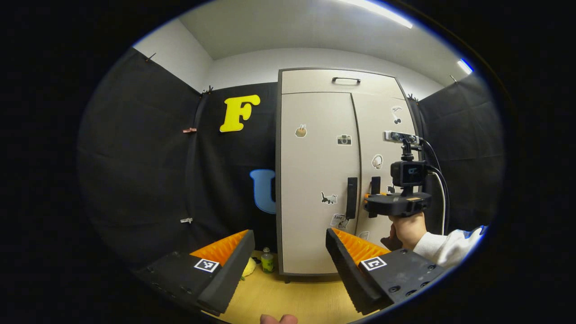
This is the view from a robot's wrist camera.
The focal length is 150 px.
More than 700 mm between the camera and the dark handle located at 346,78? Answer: nope
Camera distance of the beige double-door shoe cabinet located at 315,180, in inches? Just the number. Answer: 17.5
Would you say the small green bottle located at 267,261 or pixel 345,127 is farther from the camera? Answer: small green bottle located at 267,261
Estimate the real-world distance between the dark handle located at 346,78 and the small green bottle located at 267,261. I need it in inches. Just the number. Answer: 37.7
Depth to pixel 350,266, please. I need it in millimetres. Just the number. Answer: 67
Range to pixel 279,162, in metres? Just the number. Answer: 0.465
